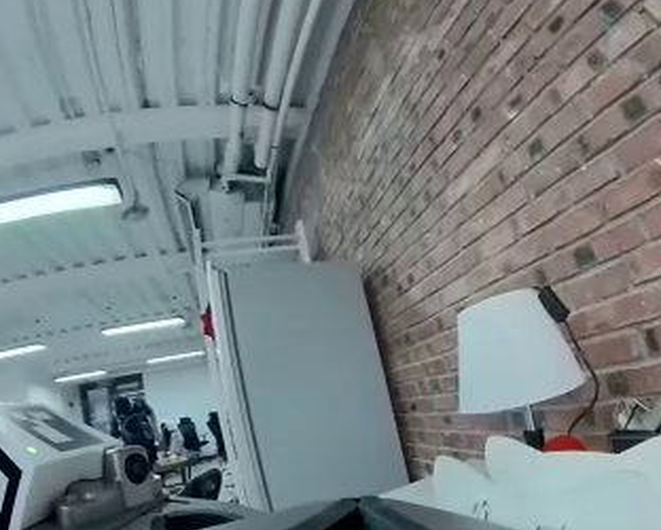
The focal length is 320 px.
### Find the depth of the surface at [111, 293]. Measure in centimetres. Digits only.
378.1

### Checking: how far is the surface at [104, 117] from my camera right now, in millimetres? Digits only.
1762

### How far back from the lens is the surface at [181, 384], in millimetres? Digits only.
4220

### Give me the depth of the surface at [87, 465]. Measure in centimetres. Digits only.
13.0

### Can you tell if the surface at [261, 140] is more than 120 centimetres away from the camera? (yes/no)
yes

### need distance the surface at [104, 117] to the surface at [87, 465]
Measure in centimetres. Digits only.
230.0

